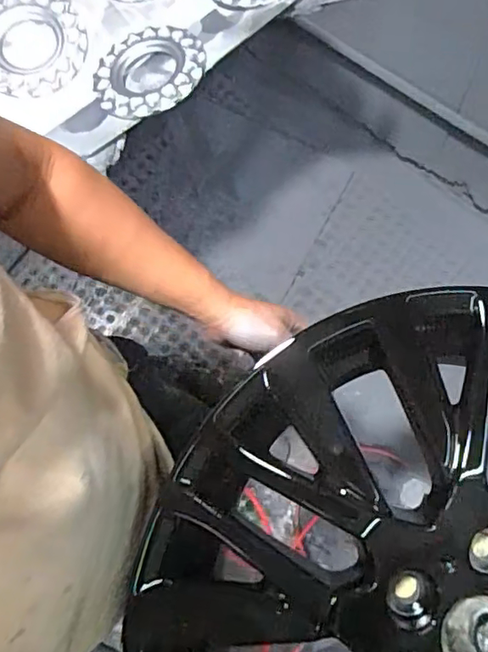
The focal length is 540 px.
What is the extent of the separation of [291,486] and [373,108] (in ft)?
4.009

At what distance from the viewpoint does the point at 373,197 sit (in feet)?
4.816

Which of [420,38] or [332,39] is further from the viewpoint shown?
[332,39]

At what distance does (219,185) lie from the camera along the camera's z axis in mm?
1475

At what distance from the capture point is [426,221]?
142.3 cm

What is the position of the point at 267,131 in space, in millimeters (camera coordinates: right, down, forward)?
(70, -563, 1507)

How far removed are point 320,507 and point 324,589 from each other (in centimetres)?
5.2

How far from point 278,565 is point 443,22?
102.6 cm

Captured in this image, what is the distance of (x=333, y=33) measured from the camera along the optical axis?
1.156 meters

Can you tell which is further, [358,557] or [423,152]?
[423,152]

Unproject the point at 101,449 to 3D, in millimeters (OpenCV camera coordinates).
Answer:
(-101, 86, 416)

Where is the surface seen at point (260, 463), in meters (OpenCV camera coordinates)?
(0.014, 0.099, 0.412)

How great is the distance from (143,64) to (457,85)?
0.672m

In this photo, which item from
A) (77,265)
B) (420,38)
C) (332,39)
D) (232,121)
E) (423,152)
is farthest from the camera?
(232,121)

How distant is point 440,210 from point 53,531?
1.316 meters

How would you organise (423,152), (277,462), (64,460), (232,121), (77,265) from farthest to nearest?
1. (232,121)
2. (423,152)
3. (77,265)
4. (277,462)
5. (64,460)

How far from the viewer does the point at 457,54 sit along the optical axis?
100.5 cm

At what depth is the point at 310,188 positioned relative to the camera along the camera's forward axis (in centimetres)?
146.8

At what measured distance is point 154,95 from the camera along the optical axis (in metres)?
0.721

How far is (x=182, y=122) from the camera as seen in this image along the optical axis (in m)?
1.500

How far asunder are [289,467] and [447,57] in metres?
0.974

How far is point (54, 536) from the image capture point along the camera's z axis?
13.72 inches

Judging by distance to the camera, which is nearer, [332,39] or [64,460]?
[64,460]
